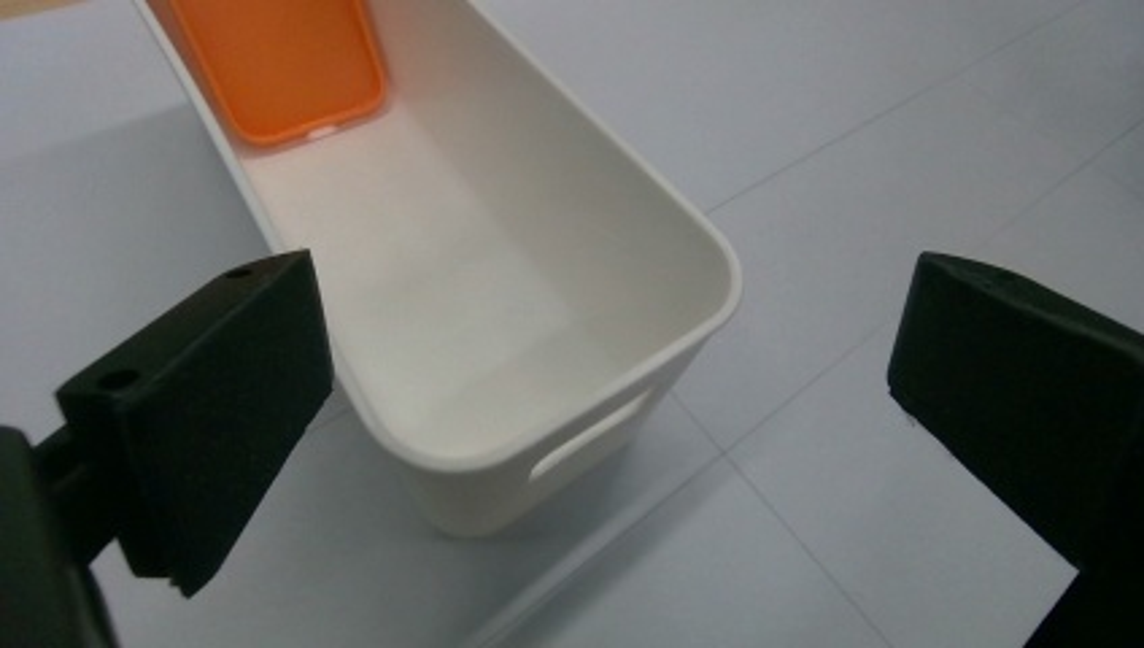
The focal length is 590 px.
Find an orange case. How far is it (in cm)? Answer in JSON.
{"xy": [287, 58], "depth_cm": 26.6}
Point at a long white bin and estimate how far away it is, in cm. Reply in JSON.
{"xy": [530, 276], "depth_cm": 25.0}
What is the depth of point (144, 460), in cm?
5.7
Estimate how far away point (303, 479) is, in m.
0.20
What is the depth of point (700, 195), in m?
0.29
